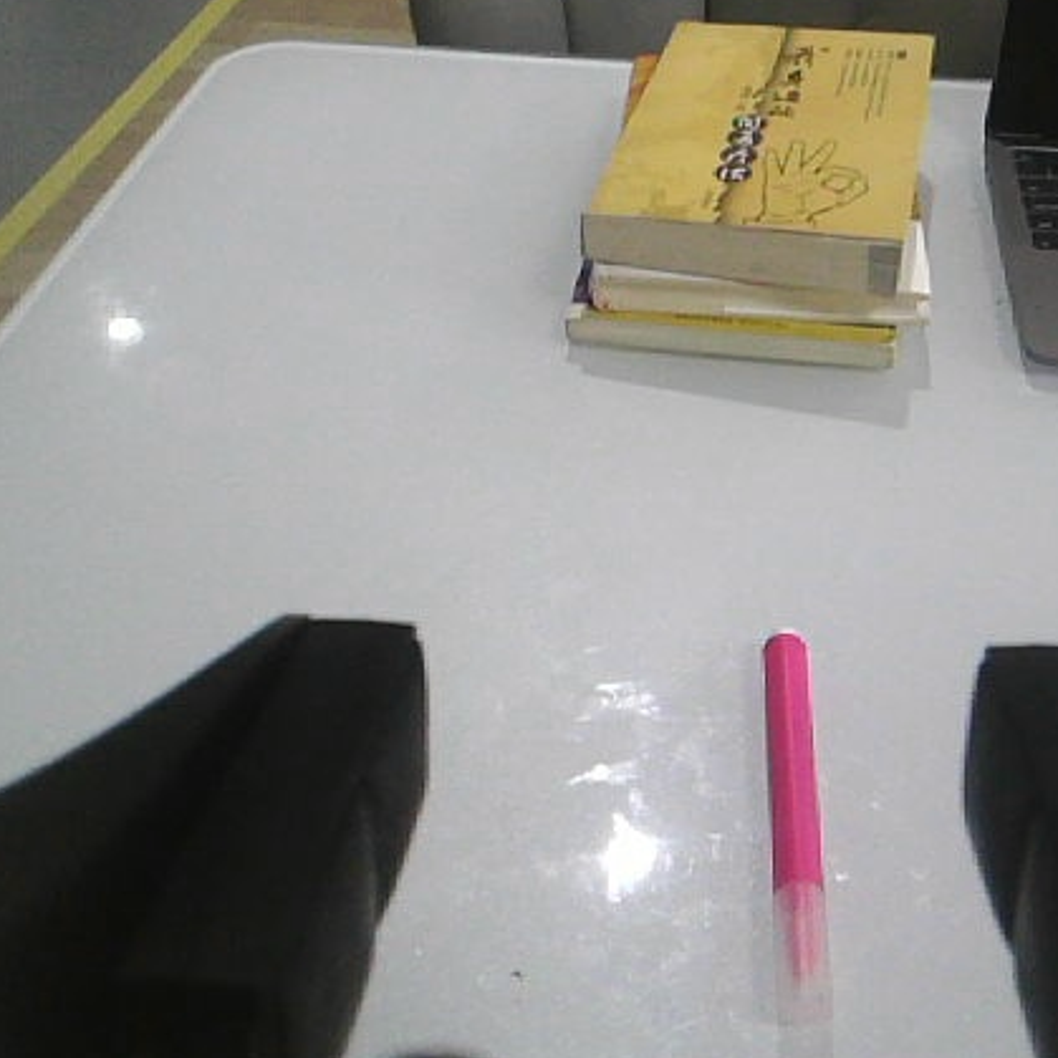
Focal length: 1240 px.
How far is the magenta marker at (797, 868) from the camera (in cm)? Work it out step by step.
Actual span ≈ 12.5 cm
Edges: (785, 632), (806, 1020)
Span in pixels = √((806 - 785)² + (1020 - 632)²) = 389 px
Depth = focal length · actual span / span in pixels = 1240 · 12.5 / 389 = 39.8 cm
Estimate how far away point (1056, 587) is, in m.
0.48
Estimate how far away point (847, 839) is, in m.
0.40
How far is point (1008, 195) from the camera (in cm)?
68.1
